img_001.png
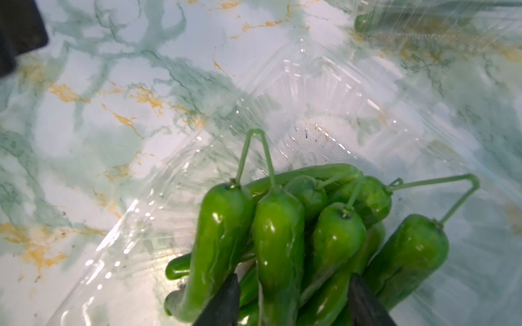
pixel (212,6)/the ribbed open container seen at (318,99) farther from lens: Pixel (212,6).
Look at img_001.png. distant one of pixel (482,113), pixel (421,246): Pixel (482,113).
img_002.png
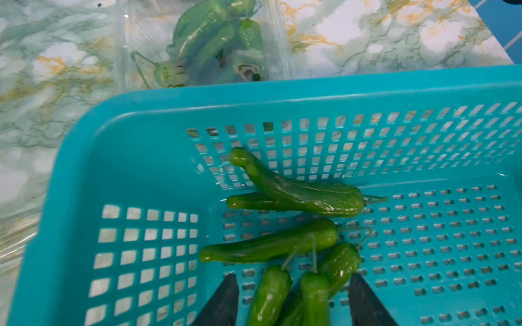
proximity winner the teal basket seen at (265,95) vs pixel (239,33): The teal basket seen at (265,95).
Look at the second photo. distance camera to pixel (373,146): 15.0 centimetres.
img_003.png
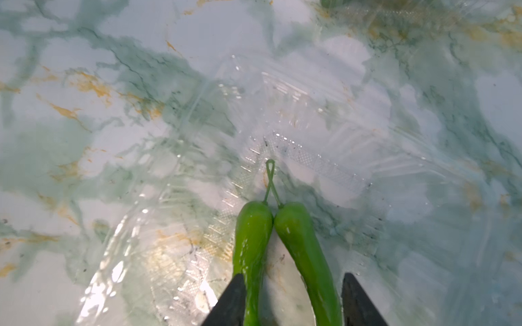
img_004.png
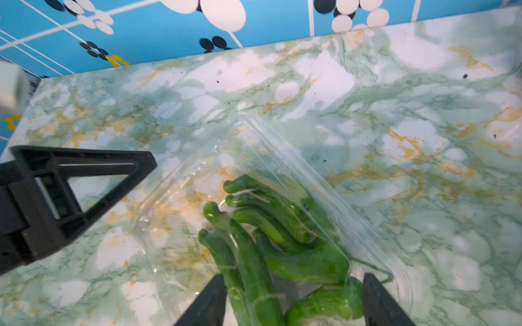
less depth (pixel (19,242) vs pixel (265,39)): Pixel (19,242).
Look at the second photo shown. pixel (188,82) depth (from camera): 19.4 centimetres.
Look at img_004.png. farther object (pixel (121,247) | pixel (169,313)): Pixel (121,247).
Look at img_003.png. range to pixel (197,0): 16.2 centimetres.
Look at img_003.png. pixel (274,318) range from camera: 14.4 centimetres.
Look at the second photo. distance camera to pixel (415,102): 11.4 centimetres.
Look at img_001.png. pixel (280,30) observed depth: 17.3 centimetres.
